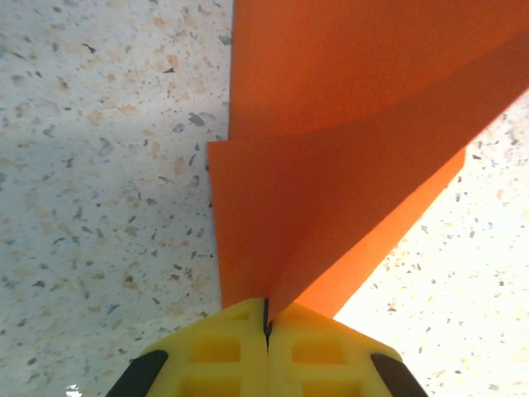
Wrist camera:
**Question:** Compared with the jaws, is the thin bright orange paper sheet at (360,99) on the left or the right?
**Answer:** right

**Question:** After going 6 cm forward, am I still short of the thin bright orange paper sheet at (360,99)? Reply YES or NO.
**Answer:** NO

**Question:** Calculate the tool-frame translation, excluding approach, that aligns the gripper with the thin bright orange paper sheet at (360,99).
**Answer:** 2.8 cm right and 5.5 cm up

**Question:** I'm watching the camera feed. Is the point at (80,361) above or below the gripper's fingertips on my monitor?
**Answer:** below

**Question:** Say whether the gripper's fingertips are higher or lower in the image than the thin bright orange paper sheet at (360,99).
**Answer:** lower

